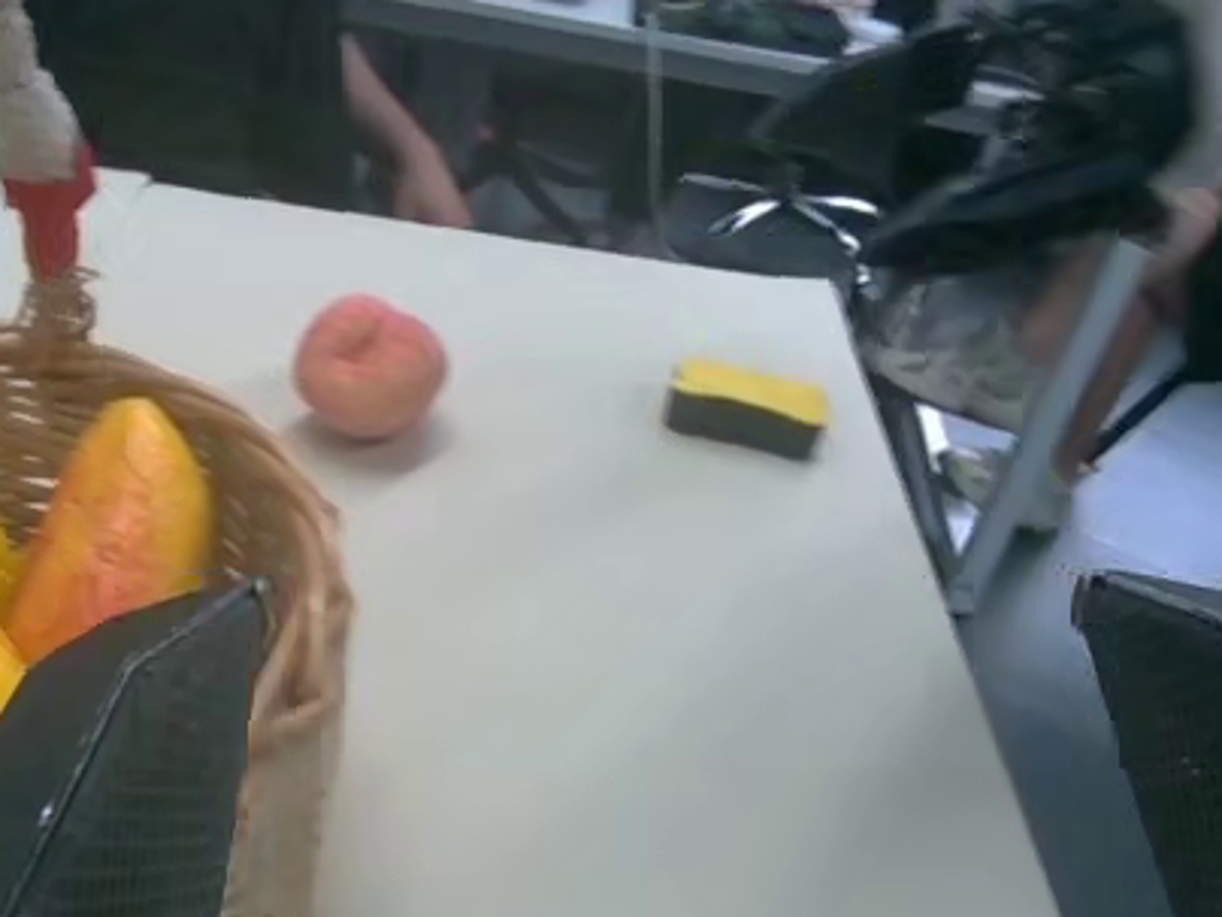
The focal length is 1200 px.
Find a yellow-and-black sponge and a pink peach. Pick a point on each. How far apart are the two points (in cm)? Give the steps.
Yellow-and-black sponge: pixel (724, 404), depth ≈ 53.0 cm
Pink peach: pixel (367, 358), depth ≈ 48.6 cm
Difference across the image ≈ 15.2 cm
Depth difference = 53.0 - 48.6 = 4.4 cm
Distance = √(difference across the image² + depth difference²) = √(15.2² + 4.4²) = 15.8 cm
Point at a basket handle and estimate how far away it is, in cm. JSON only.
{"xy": [31, 134], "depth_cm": 28.7}
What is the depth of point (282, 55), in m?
0.92
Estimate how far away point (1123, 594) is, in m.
0.10
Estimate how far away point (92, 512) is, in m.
0.30
